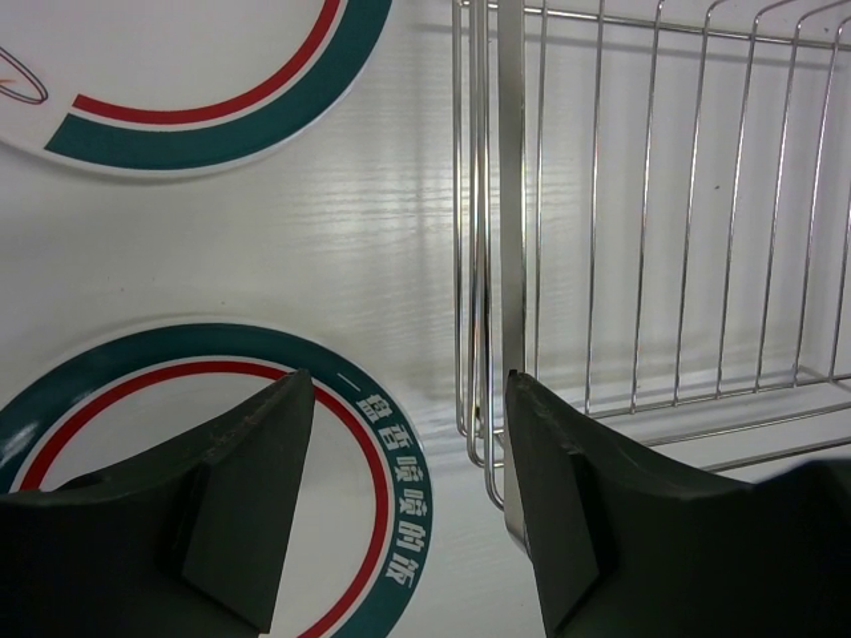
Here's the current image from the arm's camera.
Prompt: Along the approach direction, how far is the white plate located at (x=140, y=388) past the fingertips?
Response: Around 3.9 centimeters.

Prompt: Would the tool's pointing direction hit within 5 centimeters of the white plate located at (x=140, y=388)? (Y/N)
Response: N.

